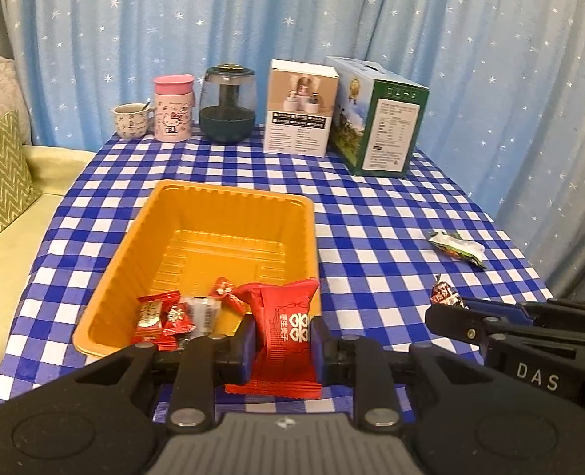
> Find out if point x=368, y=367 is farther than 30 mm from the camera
Yes.
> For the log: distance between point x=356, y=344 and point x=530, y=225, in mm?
1288 mm.
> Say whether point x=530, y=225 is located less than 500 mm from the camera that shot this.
No.
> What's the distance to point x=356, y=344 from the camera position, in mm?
97 mm.
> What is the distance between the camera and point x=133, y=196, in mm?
498 mm.
